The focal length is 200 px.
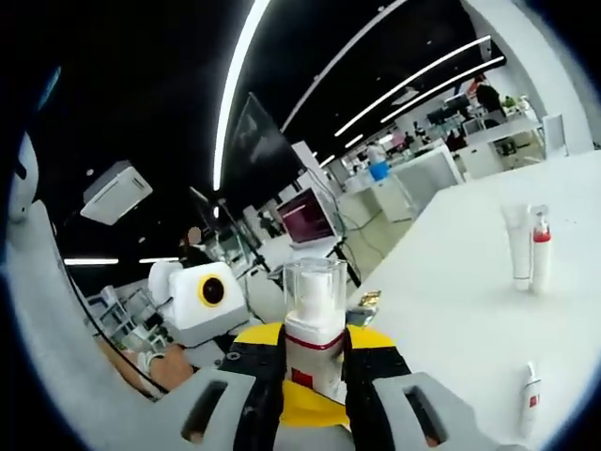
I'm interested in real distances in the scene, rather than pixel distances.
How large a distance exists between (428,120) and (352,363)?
6.005 meters

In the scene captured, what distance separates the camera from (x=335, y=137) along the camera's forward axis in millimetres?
5145

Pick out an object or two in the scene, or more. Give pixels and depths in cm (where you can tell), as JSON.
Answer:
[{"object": "small red-and-white tube", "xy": [529, 399]}, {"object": "table", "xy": [450, 310], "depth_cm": 32.3}]

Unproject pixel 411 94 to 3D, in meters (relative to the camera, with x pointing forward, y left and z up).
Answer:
(4.117, -2.834, 4.061)

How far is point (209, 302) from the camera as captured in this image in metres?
0.139

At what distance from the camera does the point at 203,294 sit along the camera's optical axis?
136mm

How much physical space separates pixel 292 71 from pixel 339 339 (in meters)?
3.101

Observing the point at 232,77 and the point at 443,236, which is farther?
the point at 232,77

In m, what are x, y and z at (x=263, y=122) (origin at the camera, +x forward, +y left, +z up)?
(0.584, 0.169, 0.385)

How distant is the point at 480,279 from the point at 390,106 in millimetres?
6113

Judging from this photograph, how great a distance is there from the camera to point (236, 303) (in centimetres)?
15.9

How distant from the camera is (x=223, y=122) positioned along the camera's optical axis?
81.47 inches

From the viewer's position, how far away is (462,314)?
0.956ft

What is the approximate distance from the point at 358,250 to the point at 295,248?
83.10 inches

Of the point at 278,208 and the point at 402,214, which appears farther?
the point at 402,214

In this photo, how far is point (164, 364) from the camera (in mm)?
116

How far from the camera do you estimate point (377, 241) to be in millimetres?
2820
